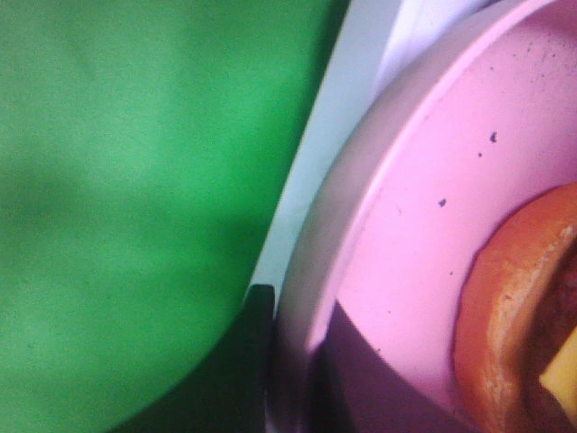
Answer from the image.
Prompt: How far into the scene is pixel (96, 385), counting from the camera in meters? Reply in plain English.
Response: I'd say 0.160m.

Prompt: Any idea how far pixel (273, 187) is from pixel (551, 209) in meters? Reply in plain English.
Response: Looks like 0.095m.

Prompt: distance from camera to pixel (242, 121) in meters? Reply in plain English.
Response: About 0.163m from the camera.

